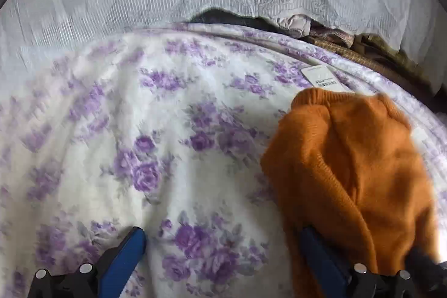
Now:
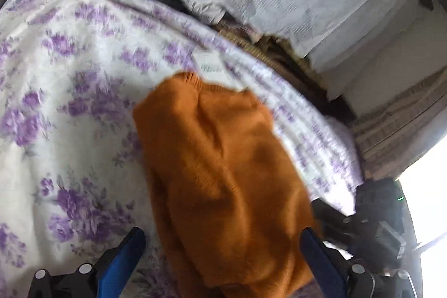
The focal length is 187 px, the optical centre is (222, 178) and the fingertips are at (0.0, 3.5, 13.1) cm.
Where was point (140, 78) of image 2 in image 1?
[260, 103]
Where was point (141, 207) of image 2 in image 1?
[276, 246]
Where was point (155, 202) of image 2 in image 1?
[292, 240]
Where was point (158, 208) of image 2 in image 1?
[294, 247]
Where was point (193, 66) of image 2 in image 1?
[309, 83]
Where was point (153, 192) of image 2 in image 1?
[290, 229]
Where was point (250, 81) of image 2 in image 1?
[364, 90]
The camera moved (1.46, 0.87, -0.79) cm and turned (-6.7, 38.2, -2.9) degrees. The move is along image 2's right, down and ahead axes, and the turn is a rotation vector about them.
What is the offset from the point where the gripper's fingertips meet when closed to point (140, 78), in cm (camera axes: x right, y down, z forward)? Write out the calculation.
Match in image 1: (260, 103)
Lens distortion: too large to triangulate
Estimated depth ≈ 16.4 cm
Right of the camera ≈ -8.6 cm
Down from the camera ≈ -10.6 cm
Offset = (right, down, depth) - fingertips = (-8.6, -10.6, 16.4) - (0.0, 3.5, 13.1) = (-8.6, -14.1, 3.3) cm
If I closed now, would that point be between the fingertips? no
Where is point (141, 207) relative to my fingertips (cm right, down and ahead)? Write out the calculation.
Match in image 1: (276, 246)
Lens distortion: too large to triangulate
Estimated depth ≈ 11.1 cm
Right of the camera ≈ -5.2 cm
Down from the camera ≈ 1.9 cm
Offset = (right, down, depth) - fingertips = (-5.2, 1.9, 11.1) - (0.0, 3.5, 13.1) = (-5.2, -1.6, -2.0) cm
If I closed now, would that point be between the fingertips? no
